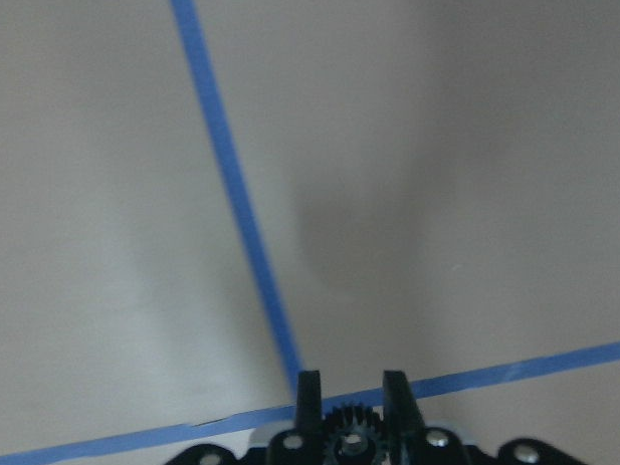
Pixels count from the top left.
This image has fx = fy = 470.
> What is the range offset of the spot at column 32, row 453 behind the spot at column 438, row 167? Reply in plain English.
4.0 cm more distance.
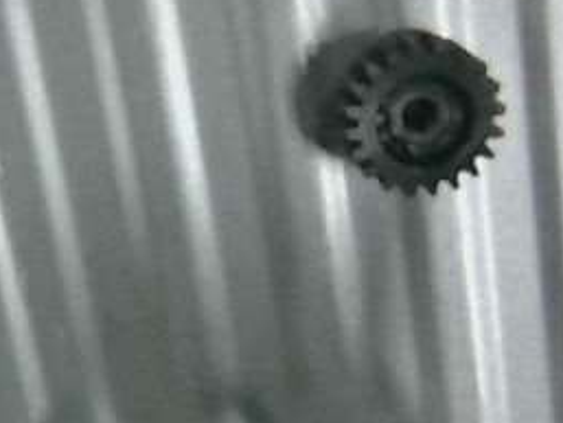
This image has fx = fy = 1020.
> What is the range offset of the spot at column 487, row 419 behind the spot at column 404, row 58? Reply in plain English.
2.8 cm more distance.
